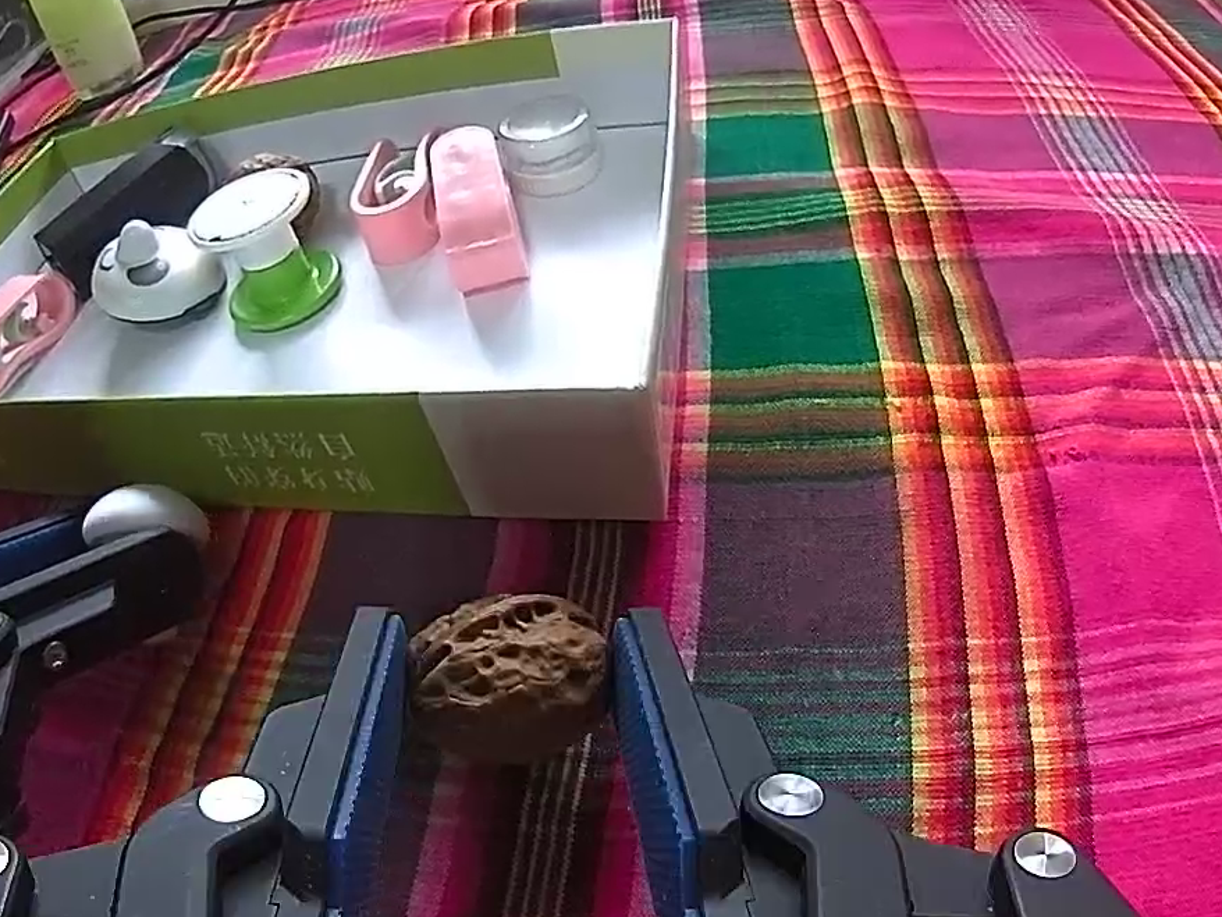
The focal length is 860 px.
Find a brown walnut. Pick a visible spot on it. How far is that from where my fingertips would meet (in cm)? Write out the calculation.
Where the fingertips would meet: pixel (505, 655), depth ≈ 12.9 cm
Brown walnut: pixel (510, 695), depth ≈ 11.2 cm
Ahead = object depth - fingertip depth = 11.2 - 12.9 = -1.7 cm
Right of the fingertips ≈ 0.0 cm
Down from the fingertips ≈ 0.1 cm
Distance = √(ahead² + right² + down²) = √((-1.7)² + 0.0² + 0.1²) = 1.7 cm
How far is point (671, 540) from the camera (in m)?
0.153
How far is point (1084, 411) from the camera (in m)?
0.144
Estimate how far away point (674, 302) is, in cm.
17.6
